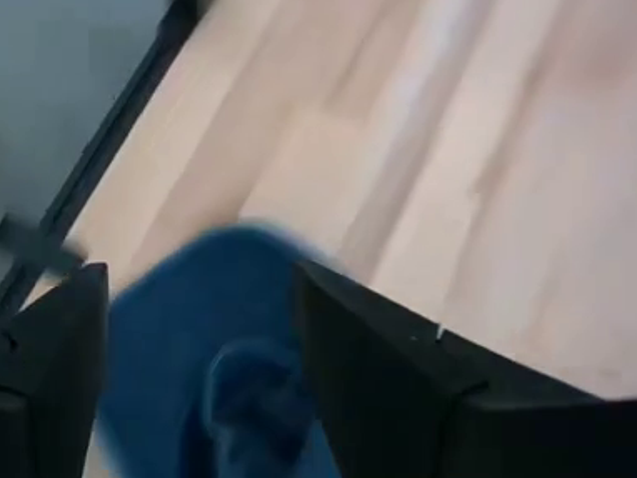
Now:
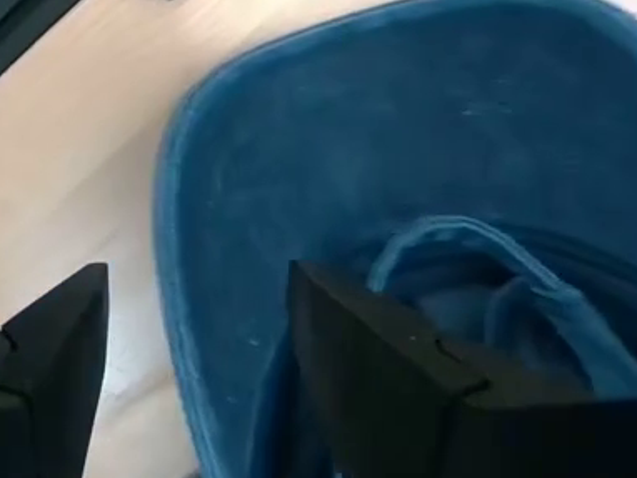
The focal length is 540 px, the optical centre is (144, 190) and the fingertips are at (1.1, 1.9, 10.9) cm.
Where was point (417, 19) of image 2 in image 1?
[198, 250]
